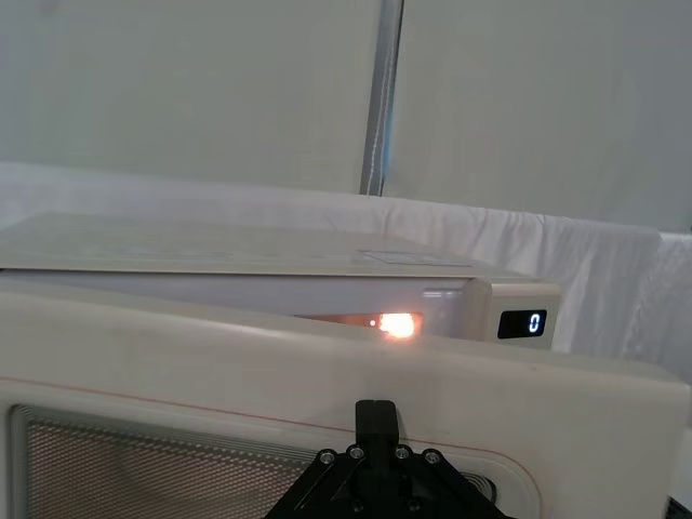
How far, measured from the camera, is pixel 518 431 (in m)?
0.175

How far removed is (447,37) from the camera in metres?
0.908

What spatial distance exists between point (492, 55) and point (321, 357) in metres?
0.984

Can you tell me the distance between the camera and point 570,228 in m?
0.893

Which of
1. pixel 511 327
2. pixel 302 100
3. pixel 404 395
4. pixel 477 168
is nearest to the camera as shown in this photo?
pixel 404 395

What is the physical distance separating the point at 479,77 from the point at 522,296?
0.765m

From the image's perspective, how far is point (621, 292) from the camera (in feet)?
3.300

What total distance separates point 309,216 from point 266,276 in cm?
37.5

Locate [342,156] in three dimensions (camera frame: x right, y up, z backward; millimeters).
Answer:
(-14, 216, -887)

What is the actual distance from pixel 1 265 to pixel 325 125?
2.339 feet

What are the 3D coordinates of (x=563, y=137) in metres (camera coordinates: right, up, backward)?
(0.547, 0.313, -1.083)

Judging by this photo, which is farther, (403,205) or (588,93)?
(588,93)

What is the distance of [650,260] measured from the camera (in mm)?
1026

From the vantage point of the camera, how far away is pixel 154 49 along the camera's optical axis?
27.87 inches

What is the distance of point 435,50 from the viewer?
905 millimetres

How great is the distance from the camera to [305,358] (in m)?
0.175

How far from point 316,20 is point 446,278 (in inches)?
27.10

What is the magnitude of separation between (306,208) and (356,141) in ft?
1.073

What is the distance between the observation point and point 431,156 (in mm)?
965

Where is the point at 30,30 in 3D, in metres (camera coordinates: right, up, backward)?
(-0.476, 0.344, -0.636)

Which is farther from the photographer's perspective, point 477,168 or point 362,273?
point 477,168

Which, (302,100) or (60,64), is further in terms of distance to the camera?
(302,100)

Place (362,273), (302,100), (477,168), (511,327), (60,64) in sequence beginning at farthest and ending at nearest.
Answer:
(477,168) > (302,100) > (60,64) > (511,327) > (362,273)
